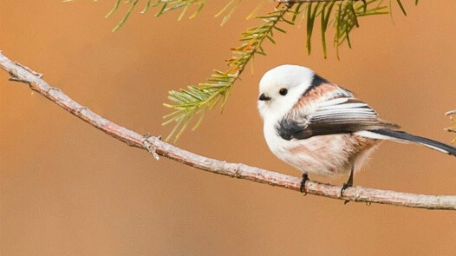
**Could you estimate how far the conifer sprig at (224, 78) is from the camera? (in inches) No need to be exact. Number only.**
22

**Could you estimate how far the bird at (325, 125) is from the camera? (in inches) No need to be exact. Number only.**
25

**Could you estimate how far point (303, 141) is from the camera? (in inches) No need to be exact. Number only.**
25

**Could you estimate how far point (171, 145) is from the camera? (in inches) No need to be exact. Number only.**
22

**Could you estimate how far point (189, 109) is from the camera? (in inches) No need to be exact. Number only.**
22

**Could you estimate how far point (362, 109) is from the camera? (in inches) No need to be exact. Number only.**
24

